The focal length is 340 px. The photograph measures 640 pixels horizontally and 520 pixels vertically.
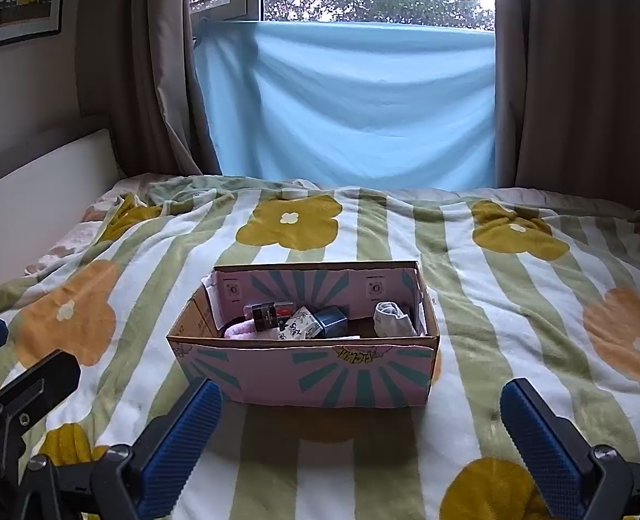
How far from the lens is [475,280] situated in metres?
0.585

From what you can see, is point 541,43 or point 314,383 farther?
point 541,43

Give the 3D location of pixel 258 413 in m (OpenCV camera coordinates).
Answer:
(-0.082, 0.192, 0.388)

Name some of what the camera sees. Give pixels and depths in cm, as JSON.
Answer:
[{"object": "white sock", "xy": [394, 319], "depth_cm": 42.2}, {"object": "striped flower blanket", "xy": [576, 324], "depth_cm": 42.3}, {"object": "dark jar", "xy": [266, 316], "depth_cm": 44.6}, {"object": "blue cloth", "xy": [347, 101], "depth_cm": 110.2}, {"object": "blue box", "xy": [332, 321], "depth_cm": 47.3}]

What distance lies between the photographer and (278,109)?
3.807ft

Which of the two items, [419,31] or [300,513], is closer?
[300,513]

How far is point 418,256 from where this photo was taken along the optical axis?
0.685 meters

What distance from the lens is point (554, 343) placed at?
40.1cm

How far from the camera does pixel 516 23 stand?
67.8 cm

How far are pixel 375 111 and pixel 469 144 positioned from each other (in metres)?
0.360

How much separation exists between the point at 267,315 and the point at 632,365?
57.6 centimetres

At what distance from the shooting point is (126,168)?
3.783 feet

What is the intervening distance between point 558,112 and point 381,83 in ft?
1.994

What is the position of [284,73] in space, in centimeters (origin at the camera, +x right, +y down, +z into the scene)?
(-14.7, -68.6, 108.8)

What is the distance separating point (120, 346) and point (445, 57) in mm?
1231

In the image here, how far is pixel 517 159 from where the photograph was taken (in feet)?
3.081

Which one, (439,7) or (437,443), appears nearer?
(437,443)

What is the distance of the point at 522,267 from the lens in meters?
0.584
